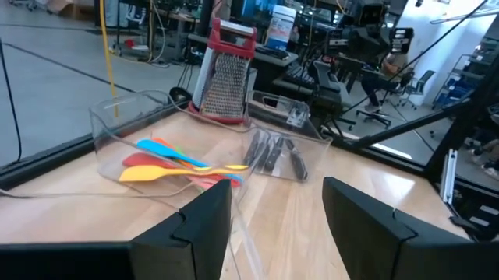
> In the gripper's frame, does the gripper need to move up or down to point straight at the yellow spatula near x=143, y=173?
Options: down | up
down
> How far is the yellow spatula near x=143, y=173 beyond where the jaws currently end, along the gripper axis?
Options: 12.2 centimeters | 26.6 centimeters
26.6 centimeters
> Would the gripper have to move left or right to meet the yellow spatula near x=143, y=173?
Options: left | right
left
